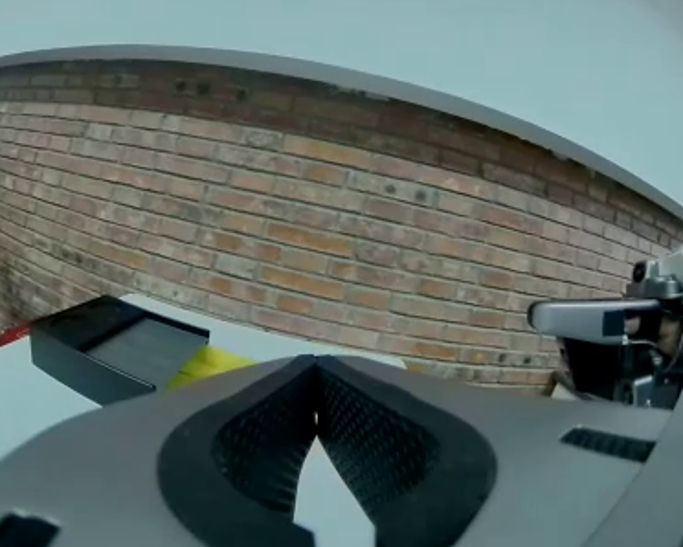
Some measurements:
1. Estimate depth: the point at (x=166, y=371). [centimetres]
37.2
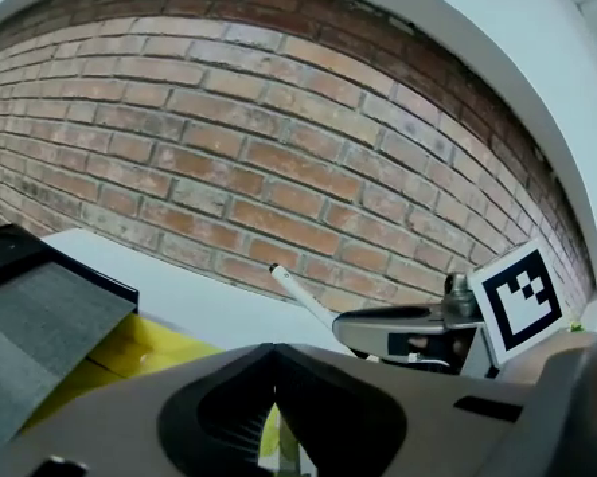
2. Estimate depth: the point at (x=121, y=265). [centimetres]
29.9
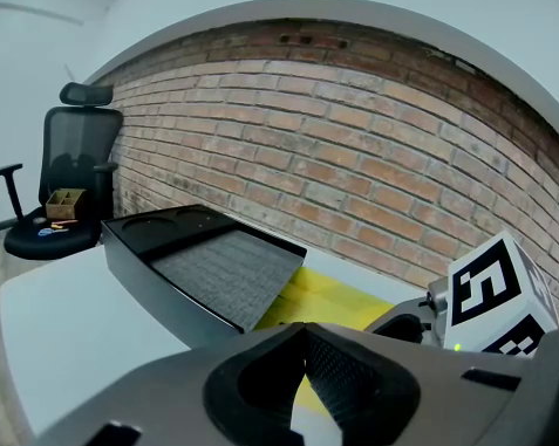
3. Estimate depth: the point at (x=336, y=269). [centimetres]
42.7
